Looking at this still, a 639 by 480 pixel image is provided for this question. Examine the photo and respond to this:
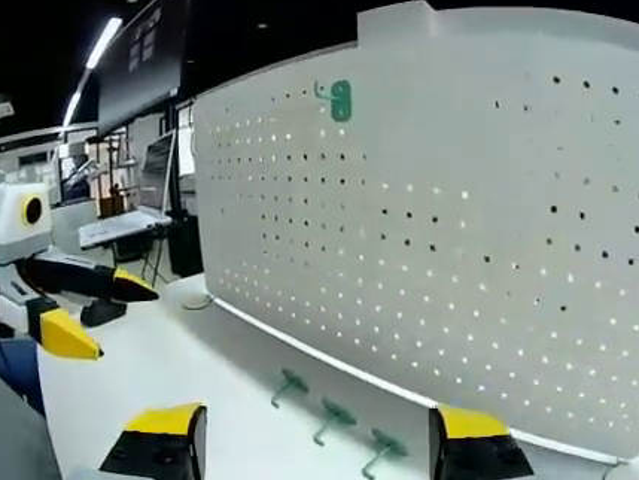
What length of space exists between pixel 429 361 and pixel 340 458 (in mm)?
133

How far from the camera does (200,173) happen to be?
51.1 cm

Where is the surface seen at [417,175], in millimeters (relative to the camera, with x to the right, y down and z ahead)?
(88, -59, 269)

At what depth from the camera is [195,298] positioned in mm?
577

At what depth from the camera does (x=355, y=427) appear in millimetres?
279

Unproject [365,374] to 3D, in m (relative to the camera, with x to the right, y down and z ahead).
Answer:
(0.057, 0.162, 0.355)

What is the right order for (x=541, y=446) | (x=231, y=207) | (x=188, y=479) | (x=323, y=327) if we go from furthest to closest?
(x=231, y=207) → (x=323, y=327) → (x=541, y=446) → (x=188, y=479)

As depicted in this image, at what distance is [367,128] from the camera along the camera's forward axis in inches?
11.49

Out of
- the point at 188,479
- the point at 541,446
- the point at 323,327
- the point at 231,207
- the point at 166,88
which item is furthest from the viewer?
the point at 166,88

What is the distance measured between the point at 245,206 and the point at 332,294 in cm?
18.3

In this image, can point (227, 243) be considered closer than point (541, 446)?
No

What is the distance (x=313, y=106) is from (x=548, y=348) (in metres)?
0.336

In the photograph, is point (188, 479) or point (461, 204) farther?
point (461, 204)

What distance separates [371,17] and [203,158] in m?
2.942

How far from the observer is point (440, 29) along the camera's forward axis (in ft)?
7.439

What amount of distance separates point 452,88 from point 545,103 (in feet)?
0.267

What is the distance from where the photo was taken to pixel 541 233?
0.206m

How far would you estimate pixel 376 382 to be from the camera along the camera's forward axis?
0.345 meters

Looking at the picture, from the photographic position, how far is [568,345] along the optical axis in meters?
0.197

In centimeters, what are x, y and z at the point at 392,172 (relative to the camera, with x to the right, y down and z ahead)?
(6.8, -6.4, 28.5)

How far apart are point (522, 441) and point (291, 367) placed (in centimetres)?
29.5

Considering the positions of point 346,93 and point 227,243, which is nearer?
point 346,93

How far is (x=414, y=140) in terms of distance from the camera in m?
0.263
